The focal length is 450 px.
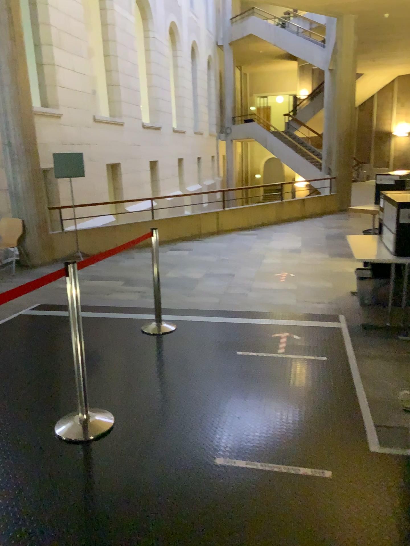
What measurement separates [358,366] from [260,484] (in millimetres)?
1720

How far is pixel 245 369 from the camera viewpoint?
350 cm

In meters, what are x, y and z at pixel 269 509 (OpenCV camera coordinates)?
(0.29, 1.08, 2.02)

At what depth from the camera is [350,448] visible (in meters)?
2.47

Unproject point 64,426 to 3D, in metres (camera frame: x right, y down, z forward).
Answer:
(-0.80, 0.91, 2.60)

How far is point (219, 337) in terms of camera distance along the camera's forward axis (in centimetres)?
424

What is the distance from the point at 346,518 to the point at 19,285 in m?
1.81

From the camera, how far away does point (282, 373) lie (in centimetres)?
341

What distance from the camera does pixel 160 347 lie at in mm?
4008

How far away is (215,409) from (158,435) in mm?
437

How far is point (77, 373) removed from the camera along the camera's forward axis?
107 inches

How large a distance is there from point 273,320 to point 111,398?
2133mm

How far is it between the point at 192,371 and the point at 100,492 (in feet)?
4.65

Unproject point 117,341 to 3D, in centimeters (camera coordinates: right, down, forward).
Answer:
(-80, 69, 421)

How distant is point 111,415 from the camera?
9.27 feet

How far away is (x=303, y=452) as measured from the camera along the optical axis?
2.42m

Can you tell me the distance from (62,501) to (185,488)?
0.57 m

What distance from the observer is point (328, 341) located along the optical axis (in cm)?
403
